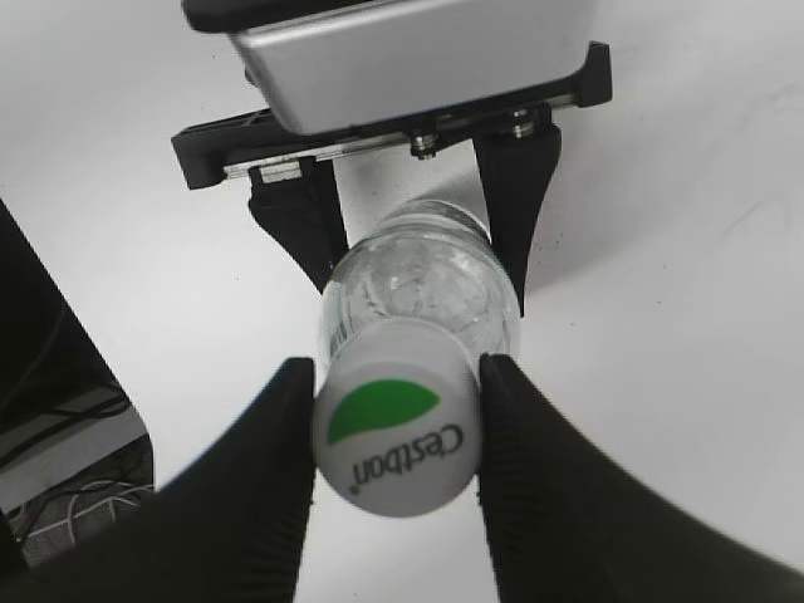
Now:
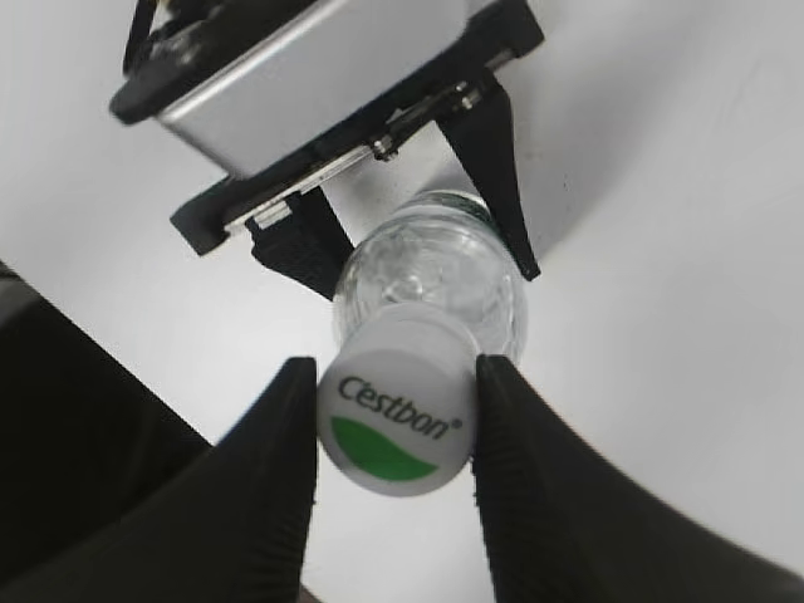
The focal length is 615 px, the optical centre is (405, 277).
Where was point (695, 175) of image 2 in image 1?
[686, 272]
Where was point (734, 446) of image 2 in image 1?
hidden
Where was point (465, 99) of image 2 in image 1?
[517, 127]
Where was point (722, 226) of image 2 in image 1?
[694, 329]
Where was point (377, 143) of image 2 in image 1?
[419, 139]
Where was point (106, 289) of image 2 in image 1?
[61, 183]
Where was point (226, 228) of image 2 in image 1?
[226, 168]
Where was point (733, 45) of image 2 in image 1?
[762, 165]
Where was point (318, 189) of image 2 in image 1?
[332, 161]
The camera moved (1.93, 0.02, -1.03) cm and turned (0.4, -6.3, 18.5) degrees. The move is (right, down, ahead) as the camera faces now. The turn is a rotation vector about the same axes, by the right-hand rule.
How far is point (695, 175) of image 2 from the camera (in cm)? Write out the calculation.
Match in image 1: (686, 272)
Lens distortion: small
Without the rotation = (686, 272) rotated by (-0.4, 6.3, -18.5) degrees = (754, 171)
Shift in x = 754 - 695 = 59 px
Pixels from centre = 754 - 405 = 349 px
Depth = (focal length · move right - pixels from centre · move ahead) / shift = (615 · 1.93 - 349 · (-1.03)) / 59 = (1186.95 - (-359.47)) / 59 = 1546.42 / 59 = 26.2 cm
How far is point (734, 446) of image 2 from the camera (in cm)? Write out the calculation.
Match in image 1: hidden, so can't triangulate
Depth by eye ≈ 28.5 cm
